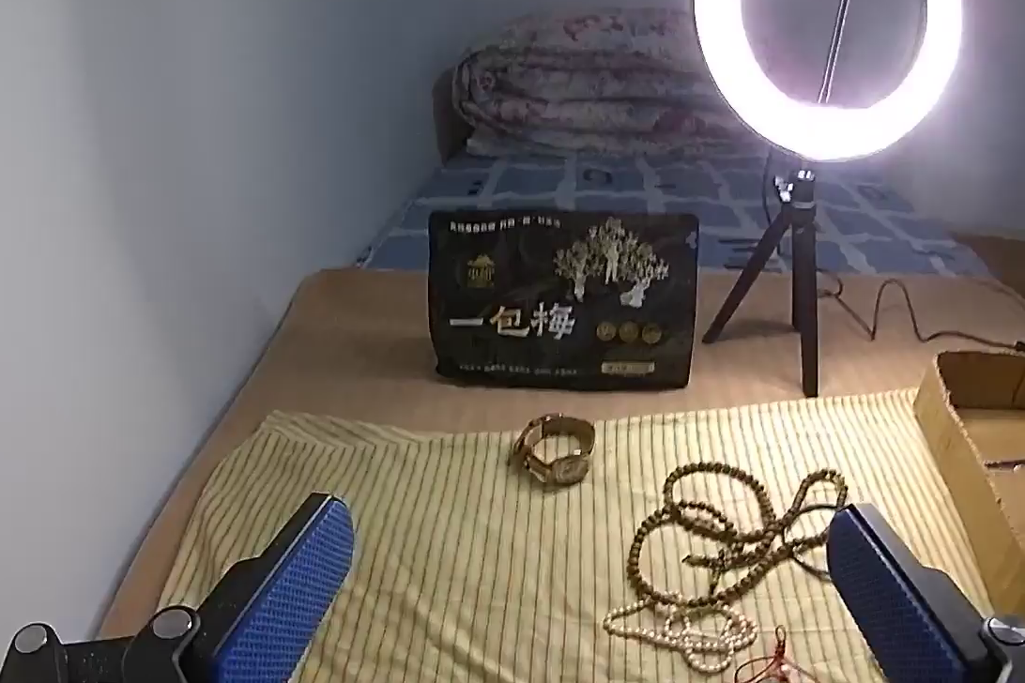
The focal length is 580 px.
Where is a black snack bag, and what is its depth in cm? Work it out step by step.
Position in the image: (564, 301)
Edge pixels: (428, 297), (696, 304)
Span in pixels = √((696 − 428)² + (304 − 297)²) = 268 px
Physical span ≈ 22.9 cm
Depth = focal length × physical span / span in pixels = 580 × 22.9 / 268 = 49.6 cm
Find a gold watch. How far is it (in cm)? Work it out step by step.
Position in the image: (552, 451)
Edge pixels: (512, 445), (591, 458)
Span in pixels = √((591 − 512)² + (458 − 445)²) = 80 px
Physical span ≈ 6.0 cm
Depth = focal length × physical span / span in pixels = 580 × 6.0 / 80 = 43.5 cm
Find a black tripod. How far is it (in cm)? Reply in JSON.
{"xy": [799, 282], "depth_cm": 48.8}
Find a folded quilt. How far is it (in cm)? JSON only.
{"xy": [583, 85], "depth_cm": 112.4}
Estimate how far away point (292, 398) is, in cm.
48.2
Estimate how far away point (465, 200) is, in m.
0.985
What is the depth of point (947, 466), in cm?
38.4
